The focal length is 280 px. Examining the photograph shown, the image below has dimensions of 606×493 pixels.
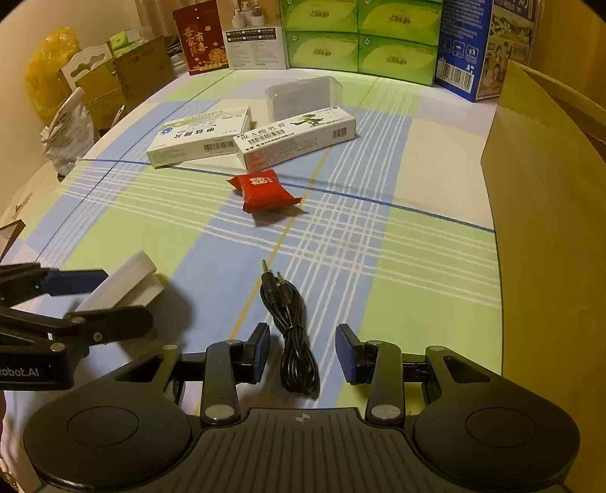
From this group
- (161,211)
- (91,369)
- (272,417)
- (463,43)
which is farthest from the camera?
(463,43)

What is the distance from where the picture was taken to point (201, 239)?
0.759 ft

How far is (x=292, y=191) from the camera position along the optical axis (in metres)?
0.25

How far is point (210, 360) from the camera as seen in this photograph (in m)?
0.09

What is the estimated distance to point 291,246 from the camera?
0.719 feet

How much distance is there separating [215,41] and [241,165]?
399 mm

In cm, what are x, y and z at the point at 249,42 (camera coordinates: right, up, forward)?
(-10.1, 42.2, 41.7)

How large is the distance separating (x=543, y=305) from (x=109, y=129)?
1350mm

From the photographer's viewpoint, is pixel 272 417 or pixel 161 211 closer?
pixel 272 417

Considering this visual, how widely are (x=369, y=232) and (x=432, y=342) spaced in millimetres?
98

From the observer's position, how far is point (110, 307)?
0.14 m

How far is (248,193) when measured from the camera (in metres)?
0.22

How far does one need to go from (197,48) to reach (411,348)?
2.105 ft

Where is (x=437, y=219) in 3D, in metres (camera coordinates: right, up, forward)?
(0.117, 0.037, 0.223)

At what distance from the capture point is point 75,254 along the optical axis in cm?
23.6

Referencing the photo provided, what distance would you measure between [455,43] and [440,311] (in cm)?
43.6

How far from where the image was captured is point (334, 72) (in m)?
0.43

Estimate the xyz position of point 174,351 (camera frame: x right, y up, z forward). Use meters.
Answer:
(-0.044, -0.031, 0.088)

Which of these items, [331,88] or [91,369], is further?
[331,88]

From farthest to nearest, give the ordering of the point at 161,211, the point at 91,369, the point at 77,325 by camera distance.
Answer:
the point at 161,211
the point at 91,369
the point at 77,325

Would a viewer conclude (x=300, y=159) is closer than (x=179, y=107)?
Yes

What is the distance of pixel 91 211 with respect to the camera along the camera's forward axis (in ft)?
0.90

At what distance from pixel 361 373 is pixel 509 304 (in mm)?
137
